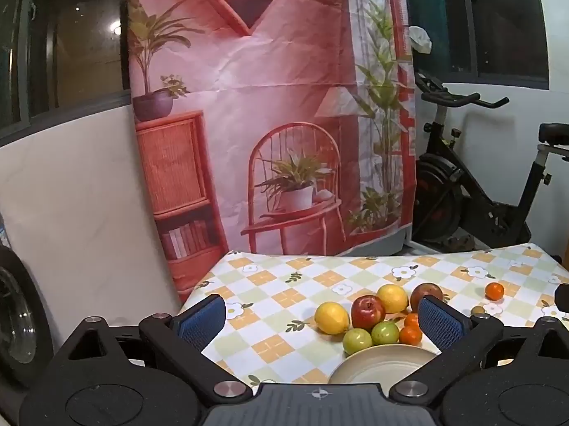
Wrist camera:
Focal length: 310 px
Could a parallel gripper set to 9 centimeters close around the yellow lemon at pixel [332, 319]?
Yes.

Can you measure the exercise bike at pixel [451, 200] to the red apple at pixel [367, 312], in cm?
122.7

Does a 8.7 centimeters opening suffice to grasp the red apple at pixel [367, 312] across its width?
Yes.

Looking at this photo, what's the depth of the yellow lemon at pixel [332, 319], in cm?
50.2

